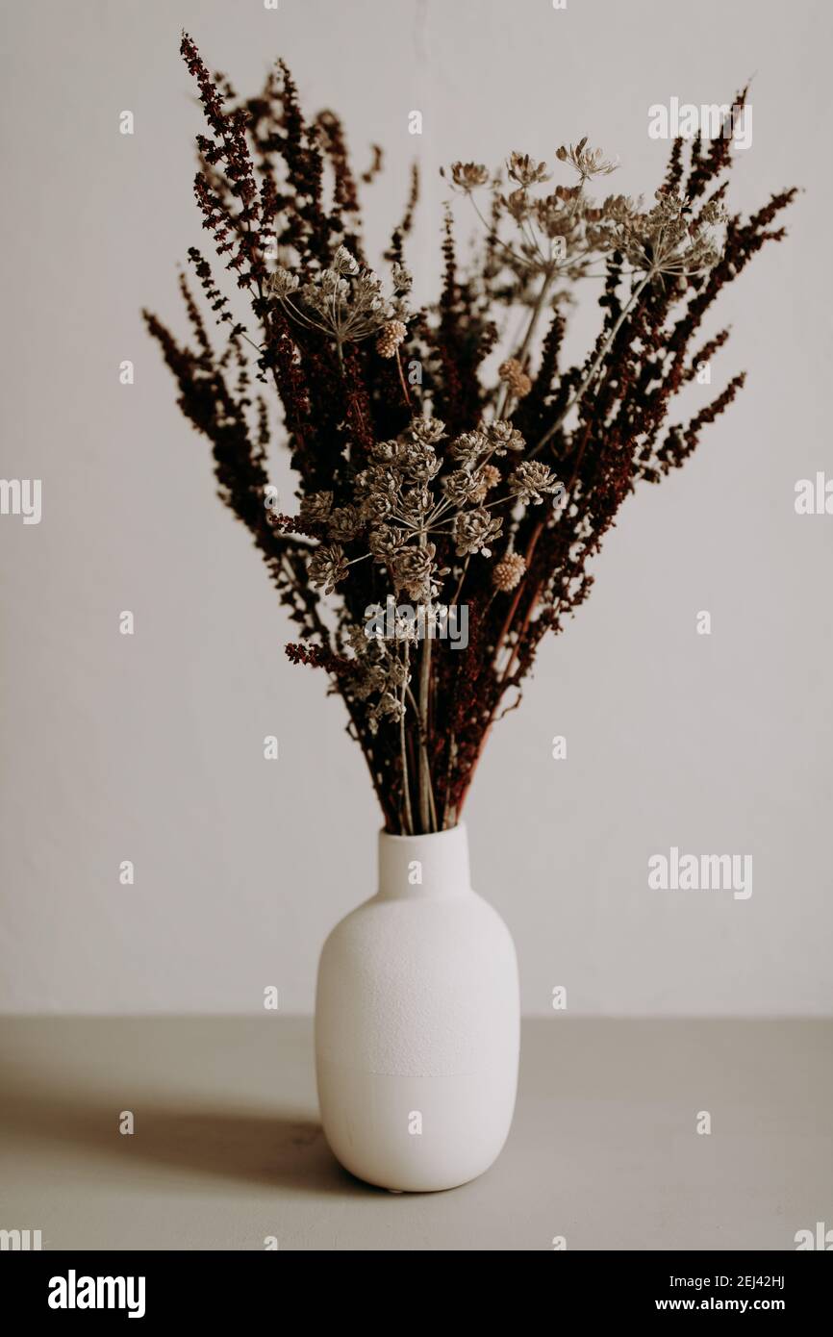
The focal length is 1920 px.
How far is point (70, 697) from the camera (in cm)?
139.7
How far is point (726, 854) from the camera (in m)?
1.405
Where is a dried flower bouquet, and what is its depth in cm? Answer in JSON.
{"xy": [435, 410], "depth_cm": 110.3}
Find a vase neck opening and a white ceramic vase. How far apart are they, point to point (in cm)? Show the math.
Vase neck opening: pixel (424, 866), depth ≈ 109.8 cm
White ceramic vase: pixel (417, 1023), depth ≈ 106.9 cm
Difference in the image plane ≈ 8.5 cm
Depth difference = 109.8 - 106.9 = 2.9 cm
Total distance = √(difference in the image plane² + depth difference²) = √(8.5² + 2.9²) = 9.0 cm
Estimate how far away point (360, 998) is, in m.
1.076
